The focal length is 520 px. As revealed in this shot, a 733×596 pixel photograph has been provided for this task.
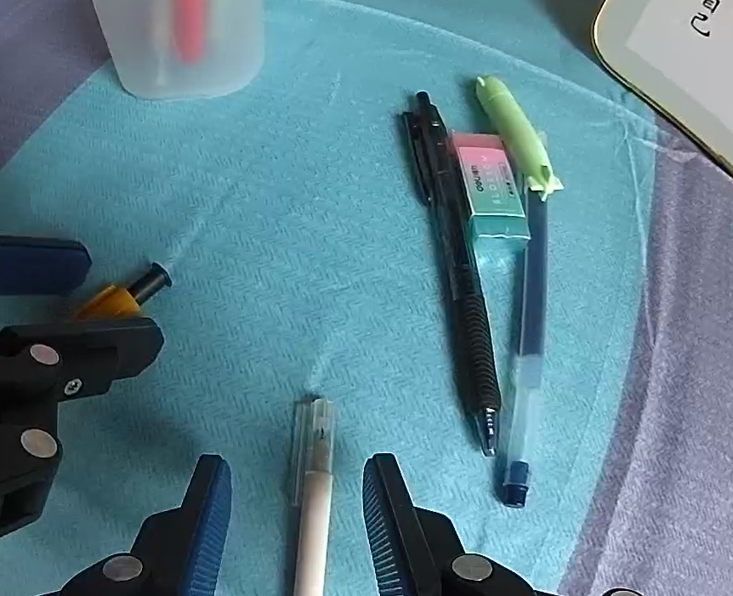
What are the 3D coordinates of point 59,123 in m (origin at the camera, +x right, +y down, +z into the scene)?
(-0.131, -0.079, 0.191)

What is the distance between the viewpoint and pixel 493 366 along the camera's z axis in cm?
15.0

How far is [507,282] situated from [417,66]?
0.112m

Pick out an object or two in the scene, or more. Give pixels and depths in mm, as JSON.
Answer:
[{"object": "teal-and-grey printed cloth", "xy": [151, 162], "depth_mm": 184}, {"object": "slim white capped pen", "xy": [309, 570], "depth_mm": 121}]

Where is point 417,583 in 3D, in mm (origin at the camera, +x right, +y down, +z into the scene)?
(9, 45, 75)

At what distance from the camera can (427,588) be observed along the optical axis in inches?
2.91

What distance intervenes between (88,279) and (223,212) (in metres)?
0.052

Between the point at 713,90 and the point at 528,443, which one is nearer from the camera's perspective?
the point at 528,443

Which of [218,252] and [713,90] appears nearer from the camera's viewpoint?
[218,252]

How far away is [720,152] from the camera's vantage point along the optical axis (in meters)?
0.215

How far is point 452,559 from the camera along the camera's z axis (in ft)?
0.265

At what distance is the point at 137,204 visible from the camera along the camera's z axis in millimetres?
174

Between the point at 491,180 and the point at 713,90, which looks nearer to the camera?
the point at 491,180

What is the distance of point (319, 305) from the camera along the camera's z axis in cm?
16.1

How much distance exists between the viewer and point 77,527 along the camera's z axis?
0.120 meters

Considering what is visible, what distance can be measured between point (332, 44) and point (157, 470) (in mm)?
195

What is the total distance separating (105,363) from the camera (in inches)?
4.68

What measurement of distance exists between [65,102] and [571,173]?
0.221m
